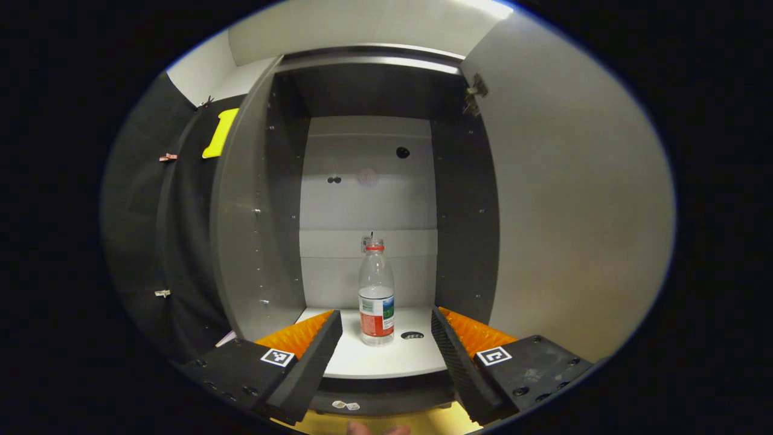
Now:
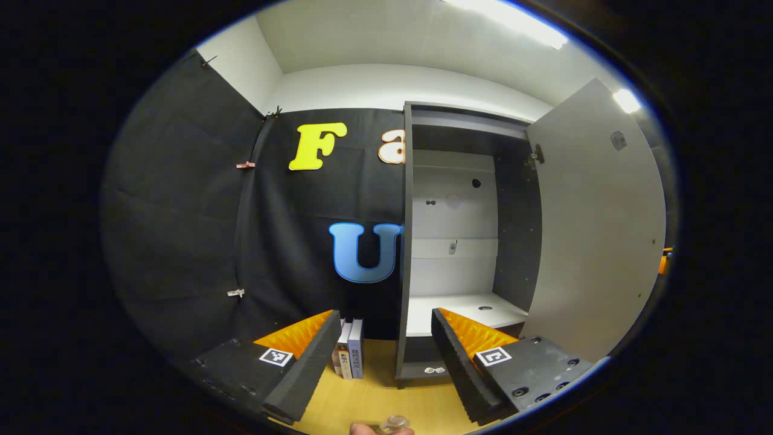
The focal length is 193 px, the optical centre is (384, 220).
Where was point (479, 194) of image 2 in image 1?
[408, 166]
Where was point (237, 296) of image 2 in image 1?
[162, 296]
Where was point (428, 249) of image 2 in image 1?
[328, 245]
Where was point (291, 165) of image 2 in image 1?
[204, 154]
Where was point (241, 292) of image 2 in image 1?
[167, 293]
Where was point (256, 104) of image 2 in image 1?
[192, 97]
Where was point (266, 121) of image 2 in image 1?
[197, 112]
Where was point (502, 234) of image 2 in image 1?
[441, 222]
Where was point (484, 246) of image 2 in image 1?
[415, 239]
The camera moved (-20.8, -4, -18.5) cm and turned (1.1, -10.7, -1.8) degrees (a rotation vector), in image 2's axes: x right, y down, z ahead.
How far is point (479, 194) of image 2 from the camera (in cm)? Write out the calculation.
In image 1: (408, 166)
Lens distortion: too large to triangulate
Depth: about 68.1 cm
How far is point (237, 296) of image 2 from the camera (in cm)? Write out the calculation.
In image 1: (162, 296)
Lens distortion: too large to triangulate
Depth: about 67.9 cm
